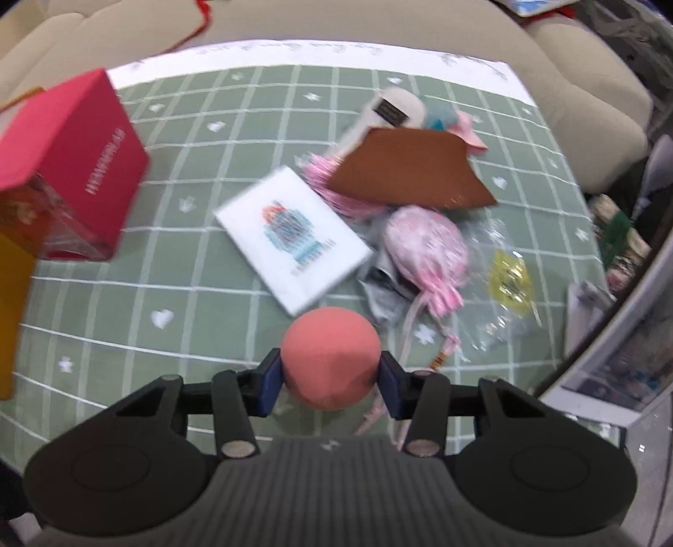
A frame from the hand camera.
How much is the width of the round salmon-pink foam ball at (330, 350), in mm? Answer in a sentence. The width across the round salmon-pink foam ball at (330, 350) works out to 41 millimeters.
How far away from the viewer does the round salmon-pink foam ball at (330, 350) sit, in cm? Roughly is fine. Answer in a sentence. The round salmon-pink foam ball at (330, 350) lies at roughly 13 centimeters from the camera.
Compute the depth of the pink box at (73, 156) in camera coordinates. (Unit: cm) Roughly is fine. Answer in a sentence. The range from the camera to the pink box at (73, 156) is 15 centimeters.
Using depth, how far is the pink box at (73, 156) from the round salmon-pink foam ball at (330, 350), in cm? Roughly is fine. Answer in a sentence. The segment joining the pink box at (73, 156) and the round salmon-pink foam ball at (330, 350) has a length of 21 centimeters.
